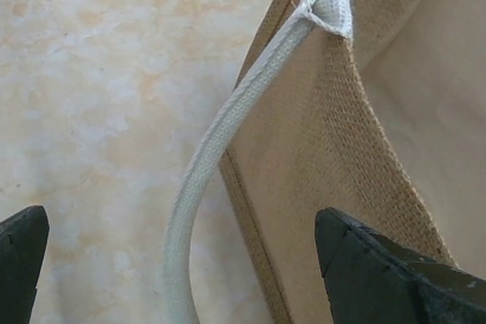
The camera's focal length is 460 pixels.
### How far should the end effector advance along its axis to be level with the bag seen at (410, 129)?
18.3 cm

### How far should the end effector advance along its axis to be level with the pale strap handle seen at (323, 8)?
6.9 cm

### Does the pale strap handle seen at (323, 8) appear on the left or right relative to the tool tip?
Right

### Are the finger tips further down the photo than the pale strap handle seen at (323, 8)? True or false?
True

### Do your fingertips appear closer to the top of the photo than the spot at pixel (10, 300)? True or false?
True

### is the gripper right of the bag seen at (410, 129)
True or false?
False

